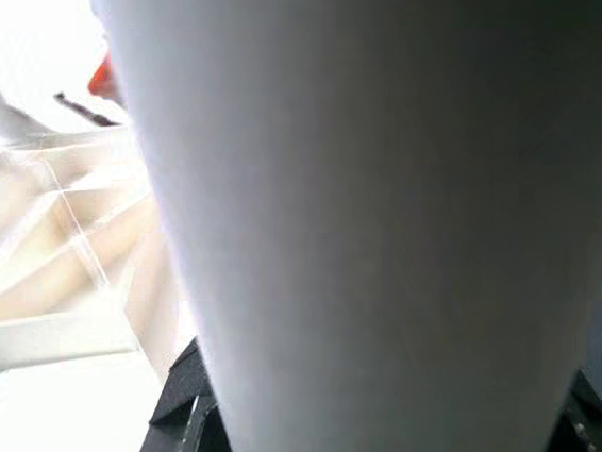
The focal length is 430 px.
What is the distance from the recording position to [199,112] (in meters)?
0.048

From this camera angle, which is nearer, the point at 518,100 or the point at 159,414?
the point at 518,100

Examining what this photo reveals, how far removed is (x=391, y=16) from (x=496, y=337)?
39 mm

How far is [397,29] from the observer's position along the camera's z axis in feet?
0.131

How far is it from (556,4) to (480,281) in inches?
1.15

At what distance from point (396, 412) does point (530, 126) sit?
38 mm

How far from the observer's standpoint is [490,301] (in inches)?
1.95

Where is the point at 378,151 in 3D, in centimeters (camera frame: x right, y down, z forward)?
(0.8, -0.8, 4.4)

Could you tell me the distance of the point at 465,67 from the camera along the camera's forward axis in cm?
4.1

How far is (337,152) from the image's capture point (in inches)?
1.77

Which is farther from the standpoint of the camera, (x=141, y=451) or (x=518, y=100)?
(x=141, y=451)

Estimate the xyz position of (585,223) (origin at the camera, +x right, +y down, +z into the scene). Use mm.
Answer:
(33, 0, 48)

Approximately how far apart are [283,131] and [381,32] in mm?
14

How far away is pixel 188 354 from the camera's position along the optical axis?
3.04 inches

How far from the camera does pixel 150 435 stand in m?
0.064

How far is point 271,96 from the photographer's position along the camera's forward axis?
0.044 meters

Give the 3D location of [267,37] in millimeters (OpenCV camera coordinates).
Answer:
(-3, -19, 42)

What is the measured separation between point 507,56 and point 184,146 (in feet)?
0.118

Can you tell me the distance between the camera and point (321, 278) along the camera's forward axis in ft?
0.168

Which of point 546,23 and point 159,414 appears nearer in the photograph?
point 546,23
